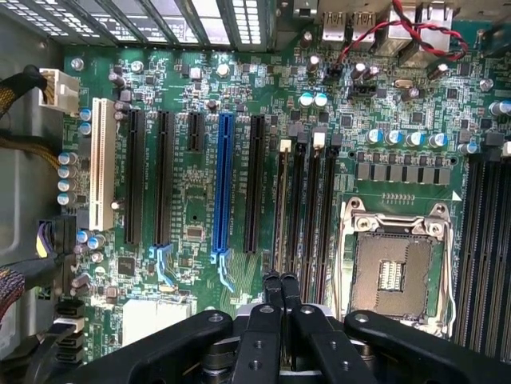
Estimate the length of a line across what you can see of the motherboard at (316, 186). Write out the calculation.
Actual size: about 27.0 cm
Opposite edges: (61, 203), (467, 177)
Apparent size = sqrt((467 - 61)^2 + (203 - 177)^2) = 407 px
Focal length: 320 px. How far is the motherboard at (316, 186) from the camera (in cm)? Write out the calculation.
Depth = focal length * actual size / apparent size = 320 * 27.0 / 407 = 21.2 cm
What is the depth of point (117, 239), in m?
0.219
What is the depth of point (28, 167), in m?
0.197
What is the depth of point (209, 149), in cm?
21.2
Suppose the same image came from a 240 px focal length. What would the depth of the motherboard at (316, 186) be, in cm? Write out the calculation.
Depth = focal length * actual size / apparent size = 240 * 27.0 / 407 = 15.9 cm
